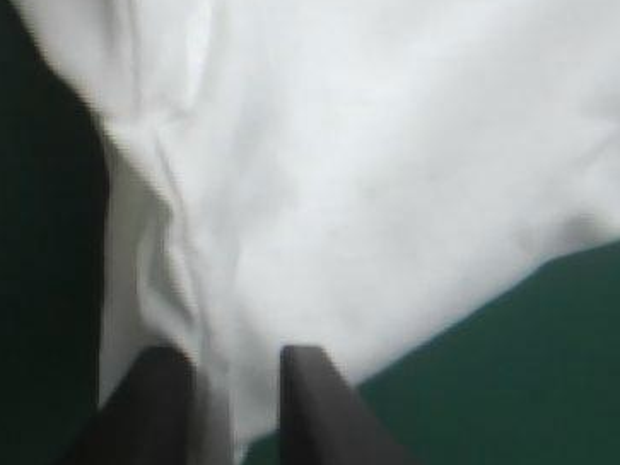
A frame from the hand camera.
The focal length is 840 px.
The spot at pixel x=137, y=132 or the T-shirt at x=410, y=74, farther from camera?
Answer:
the T-shirt at x=410, y=74
The spot at pixel x=554, y=308 or the spot at pixel x=185, y=248, farther from camera?
Answer:
the spot at pixel x=554, y=308
The spot at pixel x=98, y=24 or the spot at pixel x=9, y=325, farther from camera?
Answer:
the spot at pixel x=9, y=325
The spot at pixel x=415, y=317 — depth?
Answer:
176mm
Report the point-to-point distance between the T-shirt at x=410, y=74 and the spot at pixel x=298, y=91.
Answer:
23mm
how far away is the spot at pixel x=298, y=91 from the camera in this shot
Answer:
156mm
Measure the straight-line distance from the spot at pixel x=9, y=325 to the spot at pixel x=137, y=132.
Answer:
52mm
